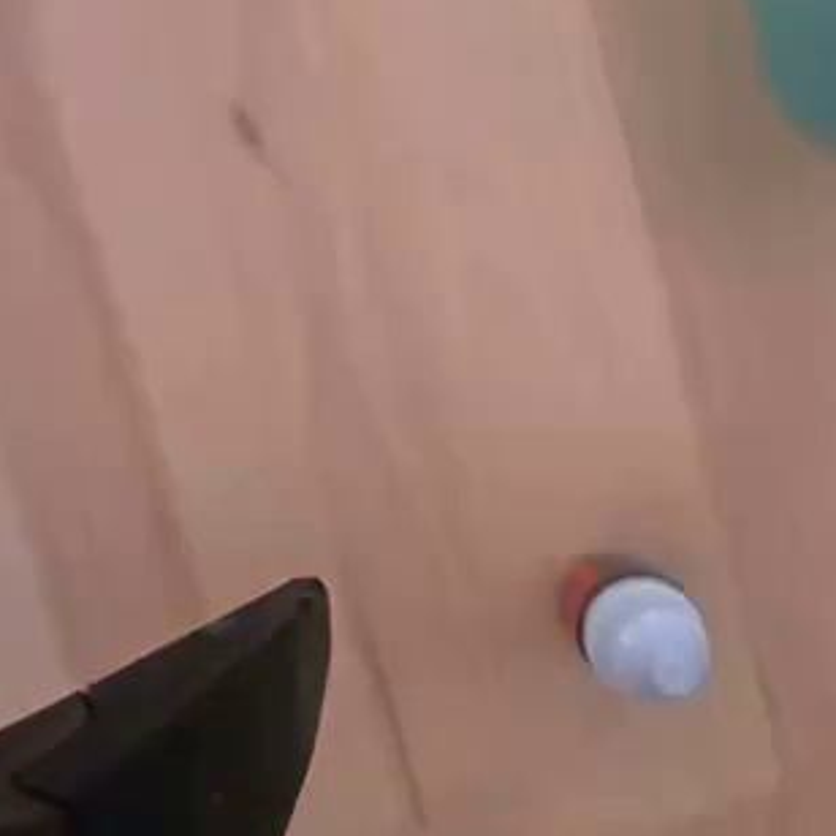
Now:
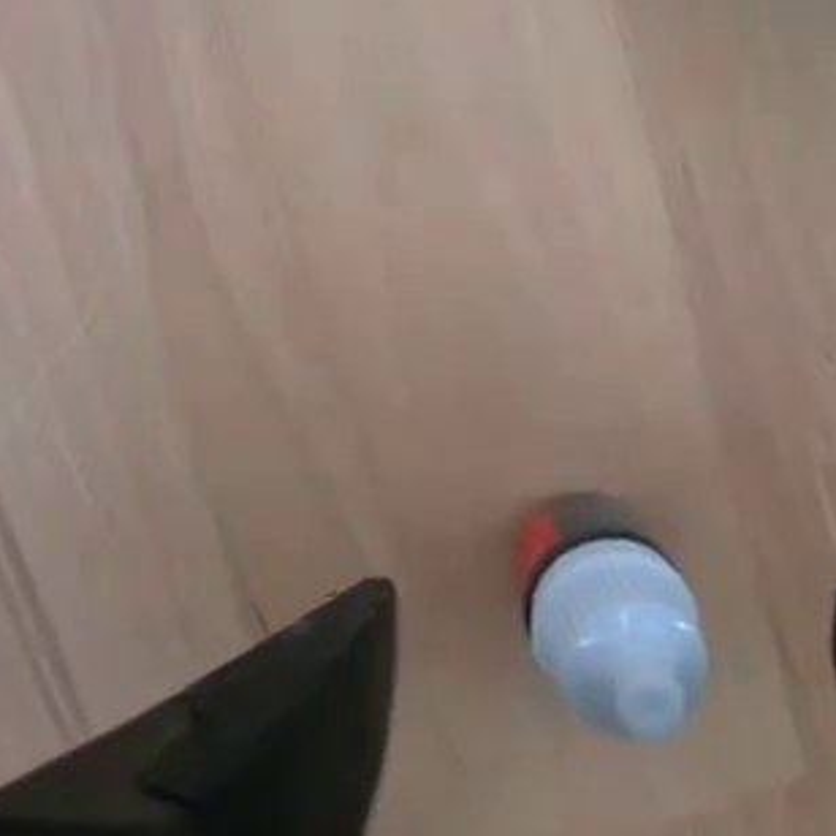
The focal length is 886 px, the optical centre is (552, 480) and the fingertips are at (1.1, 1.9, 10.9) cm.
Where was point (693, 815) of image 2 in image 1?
[694, 815]
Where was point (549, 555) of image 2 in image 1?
[594, 589]
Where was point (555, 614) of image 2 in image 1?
[603, 630]
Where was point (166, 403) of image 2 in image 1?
[313, 473]
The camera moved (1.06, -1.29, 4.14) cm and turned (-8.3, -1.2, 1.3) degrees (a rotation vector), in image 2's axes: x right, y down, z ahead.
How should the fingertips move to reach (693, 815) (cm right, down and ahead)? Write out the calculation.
Same point in image 1: (694, 815)
Lens distortion: small
Corrected for the turn = (694, 815) rotated by (8.3, 1.2, -1.3) degrees = (713, 673)
Parallax in y = 673 - 815 = -142 px
Pixels from centre = 673 - 480 = 193 px
Depth = (focal length * move down - pixels from centre * move ahead) / parallax = (886 * (-1.29) - 193 * 4.14) / (-142) = (-1142.94 - 799.02) / (-142) = -1941.96 / (-142) = 13.7 cm
Right of the camera = (x - centre x) * depth / focal length = (693 - 552) * 13.7 / 886 = 2.2 cm
Down from the camera = (y - centre y) * depth / focal length = (815 - 480) * 13.7 / 886 = 5.2 cm
From the fingertips = (right, down, depth) - fingertips = (2.2, 5.2, 13.7) - (1.1, 1.9, 10.9) = (1.1, 3.3, 2.8) cm
Between the fingers? no
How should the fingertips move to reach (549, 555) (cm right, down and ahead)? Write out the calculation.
Same point in image 1: (594, 589)
Lens distortion: small
Corrected for the turn = (594, 589) rotated by (8.3, 1.2, -1.3) degrees = (613, 459)
Parallax in y = 459 - 555 = -96 px
Pixels from centre = 459 - 480 = -21 px
Depth = (focal length * move down - pixels from centre * move ahead) / parallax = (886 * (-1.29) - (-21) * 4.14) / (-96) = (-1142.94 - (-86.94)) / (-96) = -1056 / (-96) = 11.0 cm
Right of the camera = (x - centre x) * depth / focal length = (549 - 552) * 11.0 / 886 = 0.0 cm
Down from the camera = (y - centre y) * depth / focal length = (555 - 480) * 11.0 / 886 = 0.9 cm
From the fingertips = (right, down, depth) - fingertips = (0.0, 0.9, 11.0) - (1.1, 1.9, 10.9) = (-1.1, -1.0, 0.1) cm
Between the fingers? yes
